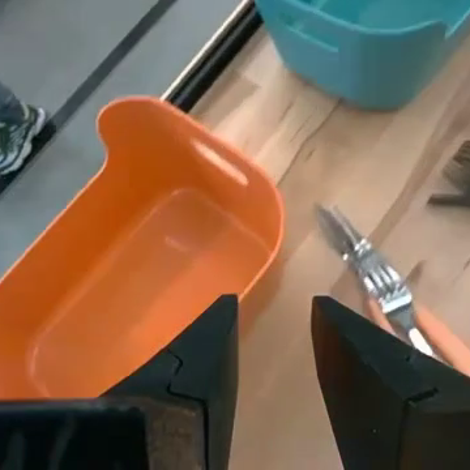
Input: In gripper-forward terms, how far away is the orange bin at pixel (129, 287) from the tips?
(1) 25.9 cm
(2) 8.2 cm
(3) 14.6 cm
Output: 1
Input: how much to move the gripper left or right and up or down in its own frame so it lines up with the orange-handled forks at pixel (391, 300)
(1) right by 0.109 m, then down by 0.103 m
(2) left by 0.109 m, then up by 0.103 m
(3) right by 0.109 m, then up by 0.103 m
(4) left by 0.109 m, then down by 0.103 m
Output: 1
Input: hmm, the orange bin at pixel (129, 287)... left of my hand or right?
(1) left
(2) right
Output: 1
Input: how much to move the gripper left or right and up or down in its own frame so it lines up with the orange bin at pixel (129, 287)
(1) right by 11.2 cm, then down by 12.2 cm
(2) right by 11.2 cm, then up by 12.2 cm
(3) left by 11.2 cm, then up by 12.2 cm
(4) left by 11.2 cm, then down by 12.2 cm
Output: 4
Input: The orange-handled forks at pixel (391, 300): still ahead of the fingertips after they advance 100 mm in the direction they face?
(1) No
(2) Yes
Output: 2
